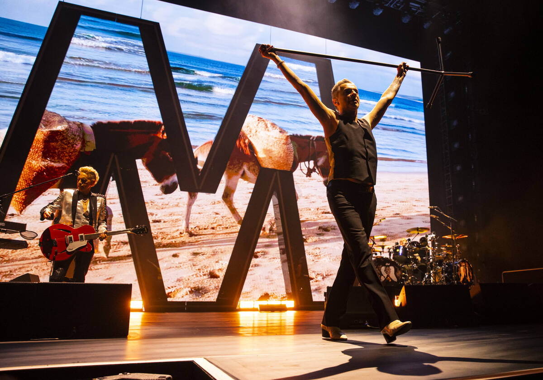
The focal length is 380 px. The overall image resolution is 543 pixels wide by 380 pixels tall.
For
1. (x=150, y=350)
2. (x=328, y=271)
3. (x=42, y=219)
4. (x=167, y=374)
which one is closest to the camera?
(x=167, y=374)

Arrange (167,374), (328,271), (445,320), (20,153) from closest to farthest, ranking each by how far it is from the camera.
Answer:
(167,374) < (445,320) < (20,153) < (328,271)

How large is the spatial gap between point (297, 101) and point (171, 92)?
202 cm

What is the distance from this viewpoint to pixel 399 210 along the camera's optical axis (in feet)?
21.1

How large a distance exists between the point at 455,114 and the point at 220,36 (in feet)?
14.4

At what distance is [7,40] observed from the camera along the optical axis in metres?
4.79

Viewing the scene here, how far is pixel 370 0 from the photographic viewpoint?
253 inches

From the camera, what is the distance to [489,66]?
642 cm

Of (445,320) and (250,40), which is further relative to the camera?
(250,40)

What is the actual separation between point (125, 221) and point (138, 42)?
8.49 ft

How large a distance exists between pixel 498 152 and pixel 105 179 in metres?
6.16

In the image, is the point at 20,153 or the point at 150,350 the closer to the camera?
the point at 150,350

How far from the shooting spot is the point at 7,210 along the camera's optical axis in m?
4.53

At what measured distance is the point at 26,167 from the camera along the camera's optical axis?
4.79 meters

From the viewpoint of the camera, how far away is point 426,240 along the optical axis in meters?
6.09

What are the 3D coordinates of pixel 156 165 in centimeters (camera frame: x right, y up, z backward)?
(-164, 35, -538)

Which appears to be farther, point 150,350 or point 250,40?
point 250,40

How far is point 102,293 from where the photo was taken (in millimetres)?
2391

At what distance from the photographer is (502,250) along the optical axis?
19.9 feet

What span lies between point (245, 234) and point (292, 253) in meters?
0.81

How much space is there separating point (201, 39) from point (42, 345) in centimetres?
485

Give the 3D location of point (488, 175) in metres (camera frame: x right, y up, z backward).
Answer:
(3.63, 0.24, -6.32)

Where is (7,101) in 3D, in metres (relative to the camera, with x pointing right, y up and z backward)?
(-3.29, 1.10, -4.69)
